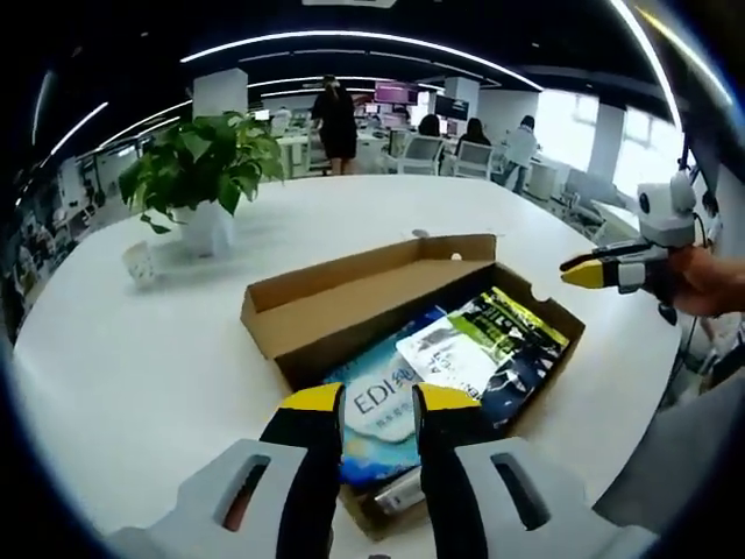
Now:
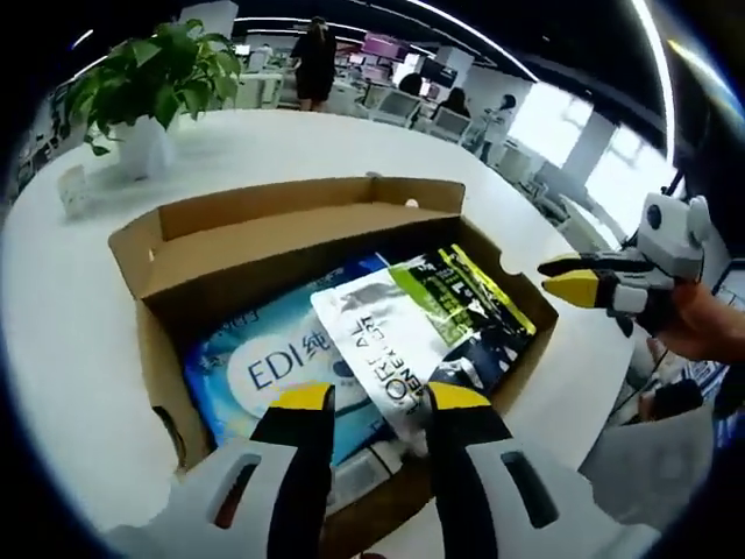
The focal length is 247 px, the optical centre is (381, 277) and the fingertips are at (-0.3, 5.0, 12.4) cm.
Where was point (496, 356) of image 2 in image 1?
[535, 367]
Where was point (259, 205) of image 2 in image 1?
[333, 277]
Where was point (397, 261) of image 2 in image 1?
[452, 309]
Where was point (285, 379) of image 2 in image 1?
[383, 404]
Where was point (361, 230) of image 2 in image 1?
[423, 290]
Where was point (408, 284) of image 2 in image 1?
[462, 326]
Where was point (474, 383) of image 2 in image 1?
[518, 388]
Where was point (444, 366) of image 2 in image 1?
[494, 379]
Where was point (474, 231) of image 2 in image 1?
[508, 272]
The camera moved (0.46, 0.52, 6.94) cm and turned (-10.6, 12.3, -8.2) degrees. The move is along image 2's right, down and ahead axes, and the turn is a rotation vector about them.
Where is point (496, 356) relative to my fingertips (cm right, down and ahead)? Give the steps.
Same point in image 1: (535, 367)
Lens distortion: too large to triangulate
Estimated depth ≈ 16.4 cm
Right of the camera ≈ 8.6 cm
Down from the camera ≈ 6.0 cm
Offset = (right, down, depth) - fingertips = (8.6, 6.0, 16.4) - (-0.3, 5.0, 12.4) = (8.9, 1.0, 4.0) cm
Is that point where the fingertips would close? no
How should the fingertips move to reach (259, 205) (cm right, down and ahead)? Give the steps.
Same point in image 1: (333, 277)
Lens distortion: too large to triangulate
Estimated depth ≈ 25.4 cm
Right of the camera ≈ -14.3 cm
Down from the camera ≈ -8.4 cm
Offset = (right, down, depth) - fingertips = (-14.3, -8.4, 25.4) - (-0.3, 5.0, 12.4) = (-14.0, -13.4, 13.0) cm
Is that point where the fingertips would close? no
